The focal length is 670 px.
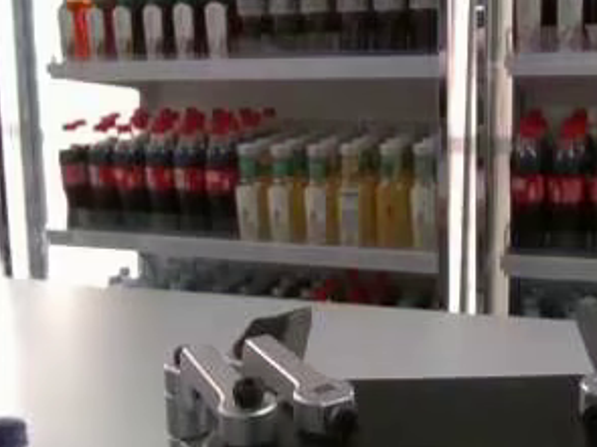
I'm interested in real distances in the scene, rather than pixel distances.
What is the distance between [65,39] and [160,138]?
0.322m

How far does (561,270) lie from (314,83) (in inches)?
30.63

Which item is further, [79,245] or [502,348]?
[79,245]

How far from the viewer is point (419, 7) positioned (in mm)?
1210

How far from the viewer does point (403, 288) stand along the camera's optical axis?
1.445m

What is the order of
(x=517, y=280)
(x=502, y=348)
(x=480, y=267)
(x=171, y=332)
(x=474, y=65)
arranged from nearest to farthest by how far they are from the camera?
(x=502, y=348), (x=171, y=332), (x=474, y=65), (x=480, y=267), (x=517, y=280)

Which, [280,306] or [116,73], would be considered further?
[116,73]

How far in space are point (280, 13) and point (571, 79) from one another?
0.633 meters

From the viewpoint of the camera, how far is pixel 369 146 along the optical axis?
1.319 meters

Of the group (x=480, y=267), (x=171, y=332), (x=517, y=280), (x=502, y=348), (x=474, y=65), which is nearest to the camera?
(x=502, y=348)

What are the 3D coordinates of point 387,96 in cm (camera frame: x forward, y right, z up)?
(156.2, 21.1, 30.0)

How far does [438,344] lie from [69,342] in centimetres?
35.5

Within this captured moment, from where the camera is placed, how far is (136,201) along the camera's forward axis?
150.6 cm

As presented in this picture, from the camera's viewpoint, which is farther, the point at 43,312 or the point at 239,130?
the point at 239,130

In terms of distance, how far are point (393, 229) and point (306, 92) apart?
0.526 meters

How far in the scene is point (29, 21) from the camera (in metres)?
2.325

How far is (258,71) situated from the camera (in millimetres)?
1314

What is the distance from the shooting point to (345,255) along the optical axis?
128.6 cm

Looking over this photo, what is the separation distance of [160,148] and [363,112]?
0.469 metres

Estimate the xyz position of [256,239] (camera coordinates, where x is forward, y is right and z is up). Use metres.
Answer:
(1.388, -0.078, -0.031)

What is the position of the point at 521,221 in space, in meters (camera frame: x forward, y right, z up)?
(1.153, 0.396, 0.002)

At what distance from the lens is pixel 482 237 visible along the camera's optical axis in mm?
1154

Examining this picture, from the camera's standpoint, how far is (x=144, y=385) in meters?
0.603
